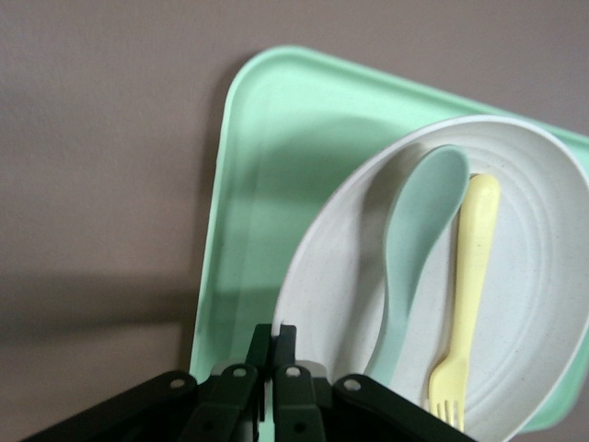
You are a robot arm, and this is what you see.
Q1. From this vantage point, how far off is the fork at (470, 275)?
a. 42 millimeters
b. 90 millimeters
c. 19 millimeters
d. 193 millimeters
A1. d

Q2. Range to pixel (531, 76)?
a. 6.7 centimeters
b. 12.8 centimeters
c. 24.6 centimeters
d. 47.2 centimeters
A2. c

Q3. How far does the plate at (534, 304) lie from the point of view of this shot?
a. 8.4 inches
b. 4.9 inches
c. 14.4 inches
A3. a

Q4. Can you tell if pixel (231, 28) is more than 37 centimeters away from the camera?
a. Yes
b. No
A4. b

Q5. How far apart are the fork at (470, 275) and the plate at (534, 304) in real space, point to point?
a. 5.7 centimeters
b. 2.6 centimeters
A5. a

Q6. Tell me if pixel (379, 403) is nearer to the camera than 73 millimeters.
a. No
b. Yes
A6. a

